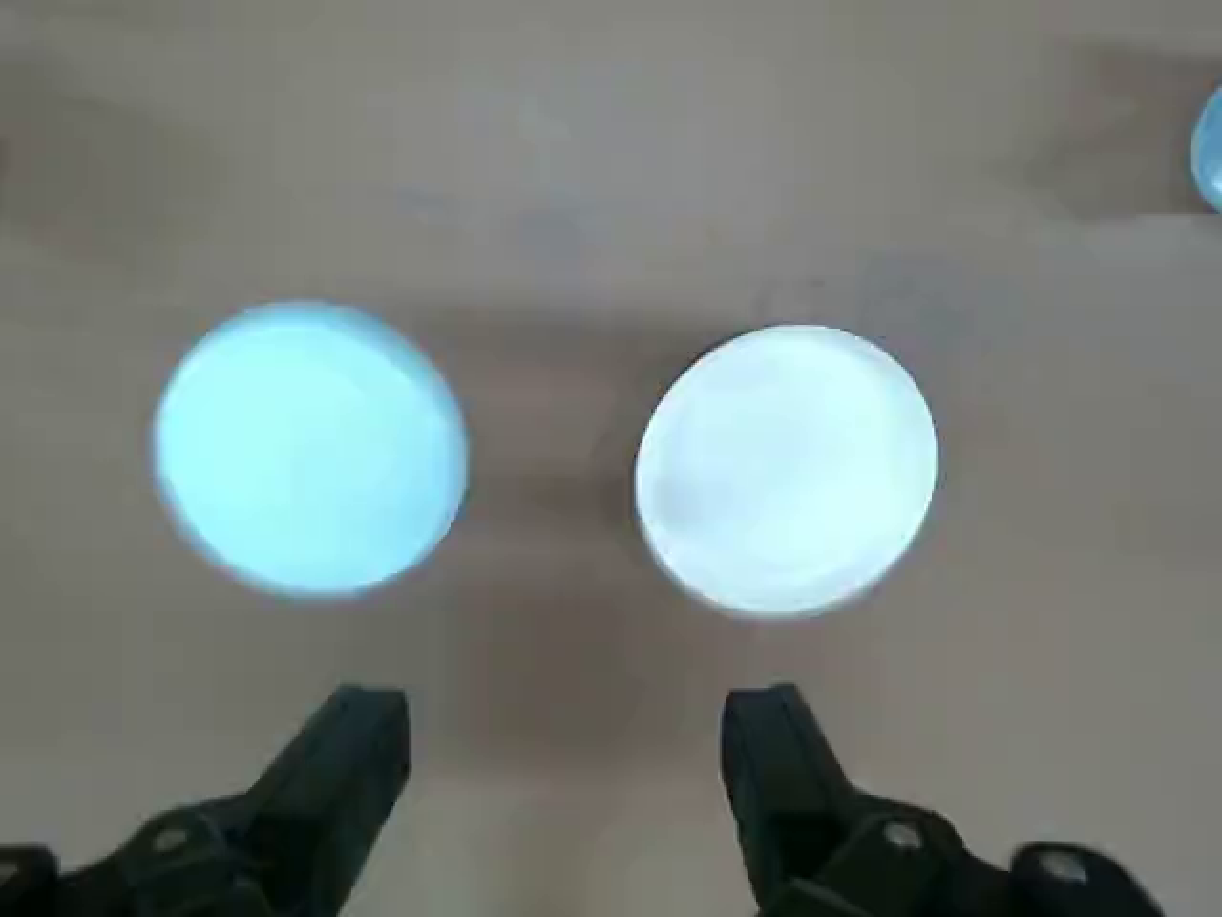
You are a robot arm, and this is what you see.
Quick check: the white plate seen at column 783, row 470 wider than 50 centimeters? Answer yes or no.
Answer: no
Work out how far the blue plate seen at column 312, row 446 is from the white plate seen at column 783, row 470. [cm] Digits only.
Answer: 28.0
Could you estimate how far the white plate seen at column 783, row 470 is from the camera? [cm] Digits only.
Answer: 46.2
